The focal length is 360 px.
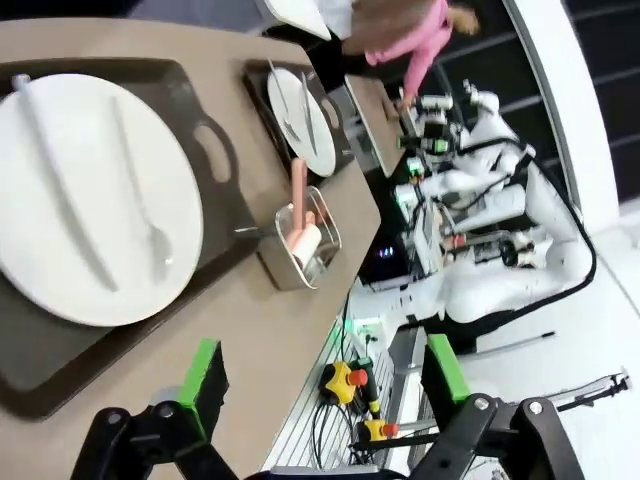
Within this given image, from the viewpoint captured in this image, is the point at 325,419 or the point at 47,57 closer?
the point at 47,57

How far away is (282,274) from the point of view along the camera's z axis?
0.518 m

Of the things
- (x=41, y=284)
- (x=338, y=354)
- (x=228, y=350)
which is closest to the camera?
(x=41, y=284)

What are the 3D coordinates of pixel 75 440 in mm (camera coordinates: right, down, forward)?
(-197, 158, 216)

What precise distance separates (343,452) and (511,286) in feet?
1.975

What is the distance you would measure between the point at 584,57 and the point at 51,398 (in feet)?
15.975

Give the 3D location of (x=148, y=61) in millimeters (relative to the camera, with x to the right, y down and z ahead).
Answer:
(-213, -229, 378)

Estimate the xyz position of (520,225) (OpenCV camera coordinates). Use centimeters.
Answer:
(275.4, -27.2, 444.4)

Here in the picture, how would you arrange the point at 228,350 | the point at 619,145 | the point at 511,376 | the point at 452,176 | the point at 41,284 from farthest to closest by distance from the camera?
the point at 619,145 → the point at 511,376 → the point at 452,176 → the point at 228,350 → the point at 41,284

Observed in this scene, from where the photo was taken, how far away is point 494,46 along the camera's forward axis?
12.192ft

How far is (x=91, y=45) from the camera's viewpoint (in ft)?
1.064

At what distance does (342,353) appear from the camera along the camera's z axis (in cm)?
96.1

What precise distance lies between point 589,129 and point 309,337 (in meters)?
4.520

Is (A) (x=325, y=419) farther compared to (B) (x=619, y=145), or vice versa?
(B) (x=619, y=145)

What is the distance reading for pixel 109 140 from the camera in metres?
0.317

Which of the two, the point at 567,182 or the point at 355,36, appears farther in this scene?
the point at 567,182

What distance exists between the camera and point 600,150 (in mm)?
3348

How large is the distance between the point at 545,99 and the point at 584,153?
33.43 inches

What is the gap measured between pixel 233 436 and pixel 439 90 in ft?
15.566

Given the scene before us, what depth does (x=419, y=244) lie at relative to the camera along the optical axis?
209.7cm

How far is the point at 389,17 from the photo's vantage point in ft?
5.062

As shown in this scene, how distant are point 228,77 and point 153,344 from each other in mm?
465

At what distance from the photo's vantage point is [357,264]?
85.0 centimetres
